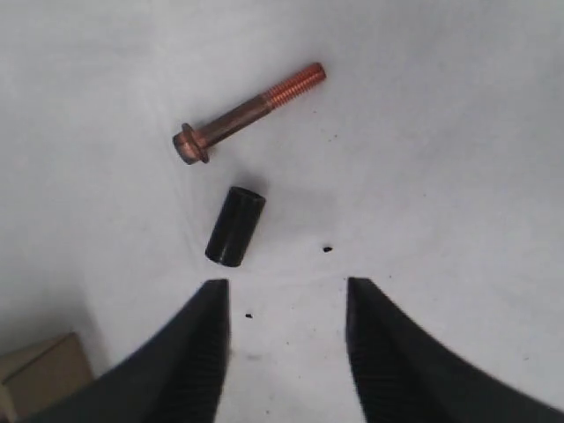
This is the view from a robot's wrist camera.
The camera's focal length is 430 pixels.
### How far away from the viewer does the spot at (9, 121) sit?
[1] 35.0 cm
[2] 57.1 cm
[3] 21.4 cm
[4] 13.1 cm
[3]

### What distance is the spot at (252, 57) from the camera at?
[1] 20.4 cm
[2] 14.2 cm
[1]

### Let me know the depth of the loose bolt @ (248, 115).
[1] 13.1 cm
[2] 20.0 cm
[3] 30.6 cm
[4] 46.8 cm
[2]

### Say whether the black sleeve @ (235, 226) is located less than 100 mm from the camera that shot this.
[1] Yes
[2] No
[2]

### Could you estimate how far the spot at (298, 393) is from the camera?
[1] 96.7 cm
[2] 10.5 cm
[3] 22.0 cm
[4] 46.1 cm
[3]

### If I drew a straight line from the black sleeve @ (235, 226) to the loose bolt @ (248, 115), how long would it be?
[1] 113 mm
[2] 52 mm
[2]

